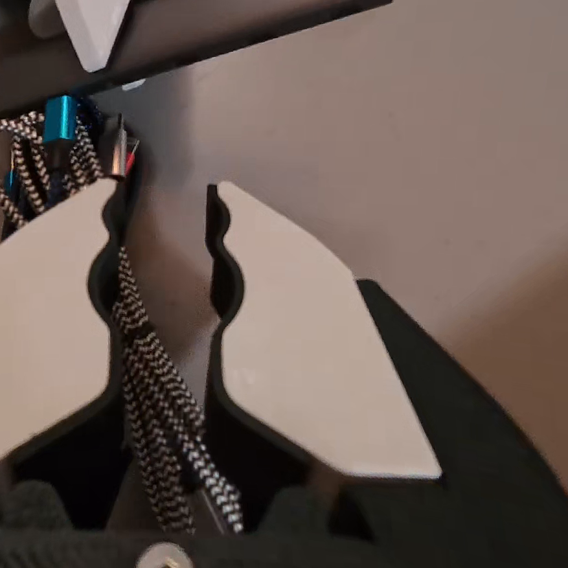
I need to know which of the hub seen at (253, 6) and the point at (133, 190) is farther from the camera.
point at (133, 190)
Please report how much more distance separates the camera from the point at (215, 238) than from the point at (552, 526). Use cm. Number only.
4.9
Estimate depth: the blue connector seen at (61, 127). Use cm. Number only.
13.8
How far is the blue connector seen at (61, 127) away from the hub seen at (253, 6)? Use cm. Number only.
6.4
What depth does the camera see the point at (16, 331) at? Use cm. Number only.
7.6
